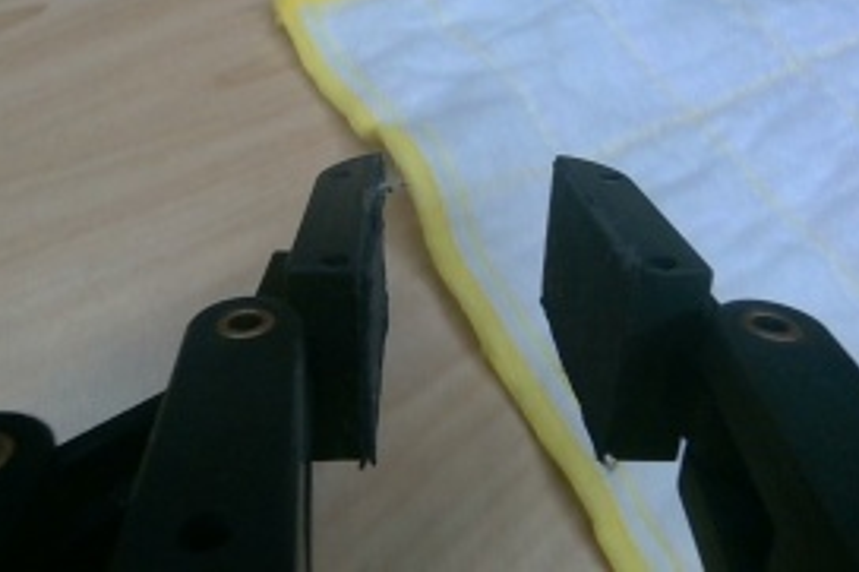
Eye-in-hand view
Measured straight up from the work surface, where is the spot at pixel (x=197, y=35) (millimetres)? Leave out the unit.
0
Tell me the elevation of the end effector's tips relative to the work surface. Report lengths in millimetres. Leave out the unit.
55
